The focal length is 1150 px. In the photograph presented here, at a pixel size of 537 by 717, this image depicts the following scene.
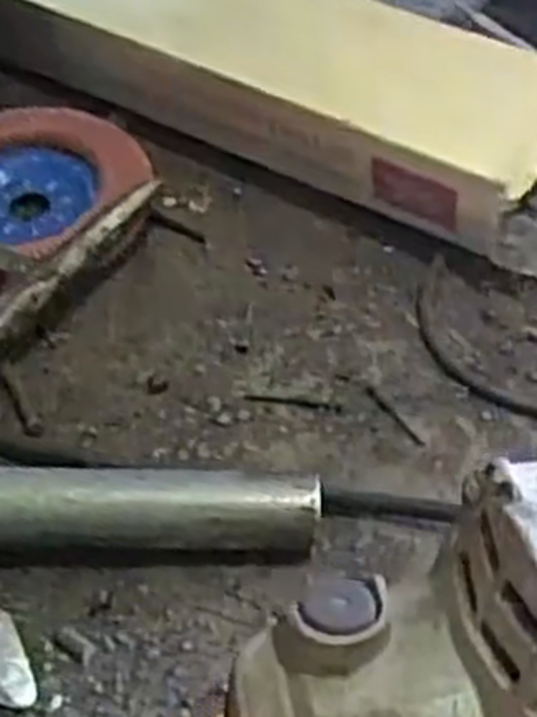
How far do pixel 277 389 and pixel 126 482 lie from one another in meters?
0.08

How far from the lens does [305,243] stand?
1.461 ft

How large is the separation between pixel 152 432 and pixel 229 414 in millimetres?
26

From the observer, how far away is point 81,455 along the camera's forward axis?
36.6cm

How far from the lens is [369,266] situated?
43.5 cm

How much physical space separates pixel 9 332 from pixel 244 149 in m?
0.13

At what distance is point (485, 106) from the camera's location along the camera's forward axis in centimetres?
42.7

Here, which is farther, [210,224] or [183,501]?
[210,224]

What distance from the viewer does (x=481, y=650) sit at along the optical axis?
20.6cm

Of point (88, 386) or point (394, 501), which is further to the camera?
point (88, 386)

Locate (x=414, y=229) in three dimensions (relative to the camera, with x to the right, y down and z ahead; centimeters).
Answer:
(5.5, -4.8, 43.7)

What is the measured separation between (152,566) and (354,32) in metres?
0.23

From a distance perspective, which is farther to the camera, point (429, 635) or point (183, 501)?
point (183, 501)

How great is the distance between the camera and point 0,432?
14.89 inches

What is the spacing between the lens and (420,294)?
0.42m

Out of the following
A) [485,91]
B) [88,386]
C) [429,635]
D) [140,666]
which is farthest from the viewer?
[485,91]

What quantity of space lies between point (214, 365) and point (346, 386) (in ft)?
0.15

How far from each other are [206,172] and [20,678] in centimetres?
23.6

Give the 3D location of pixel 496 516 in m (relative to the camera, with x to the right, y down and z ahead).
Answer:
(0.043, 0.030, 0.212)

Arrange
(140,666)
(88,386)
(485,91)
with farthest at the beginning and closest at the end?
(485,91) > (88,386) > (140,666)

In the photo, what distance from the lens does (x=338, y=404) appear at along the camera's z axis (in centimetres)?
38.4

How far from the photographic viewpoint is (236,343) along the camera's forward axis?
40.7 centimetres

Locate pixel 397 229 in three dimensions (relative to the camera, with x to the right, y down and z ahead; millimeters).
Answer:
(49, -49, 441)
